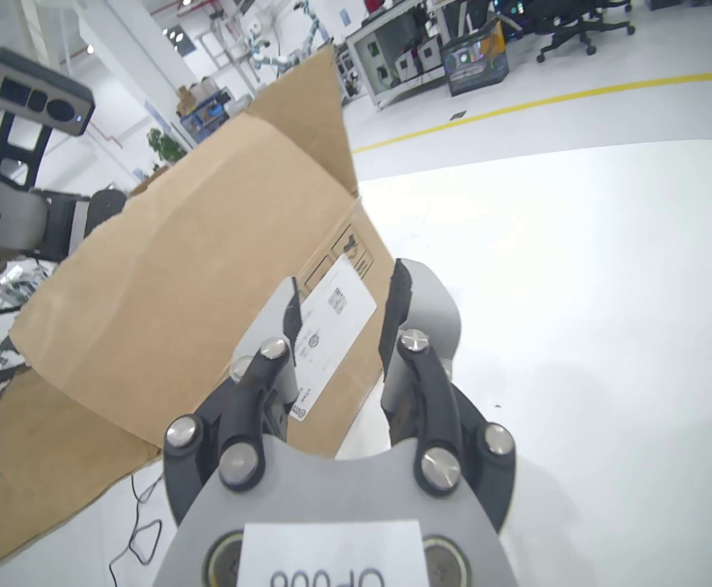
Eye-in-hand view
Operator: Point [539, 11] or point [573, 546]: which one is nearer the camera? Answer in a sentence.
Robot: That would be point [573, 546].
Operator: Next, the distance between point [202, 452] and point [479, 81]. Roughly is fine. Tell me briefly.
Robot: About 308 centimeters apart.
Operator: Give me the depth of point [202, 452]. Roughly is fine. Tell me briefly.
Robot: 6 centimeters or so.
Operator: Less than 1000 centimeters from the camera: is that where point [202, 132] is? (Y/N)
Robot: Y
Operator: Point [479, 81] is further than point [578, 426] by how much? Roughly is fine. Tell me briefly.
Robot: About 204 centimeters.
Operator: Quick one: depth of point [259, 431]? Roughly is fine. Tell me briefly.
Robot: Approximately 7 centimeters.
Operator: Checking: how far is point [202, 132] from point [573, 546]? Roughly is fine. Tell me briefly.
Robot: 654 centimeters or so.
